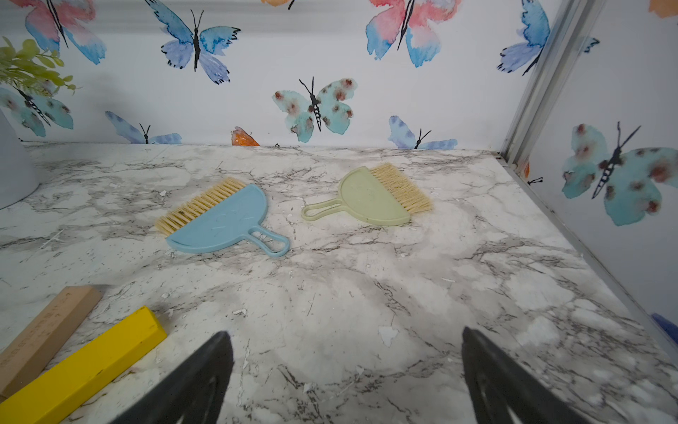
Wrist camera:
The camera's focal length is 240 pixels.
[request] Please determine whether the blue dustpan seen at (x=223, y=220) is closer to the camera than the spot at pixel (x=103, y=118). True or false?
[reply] True.
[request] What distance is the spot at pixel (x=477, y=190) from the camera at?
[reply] I'd say 0.337 m.
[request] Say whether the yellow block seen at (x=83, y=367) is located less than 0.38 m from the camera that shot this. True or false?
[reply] True.
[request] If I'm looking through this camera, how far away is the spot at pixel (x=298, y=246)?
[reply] It's 0.262 m away.
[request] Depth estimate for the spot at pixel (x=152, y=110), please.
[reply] 0.451 m, roughly.
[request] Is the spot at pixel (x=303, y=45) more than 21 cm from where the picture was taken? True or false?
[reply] True.
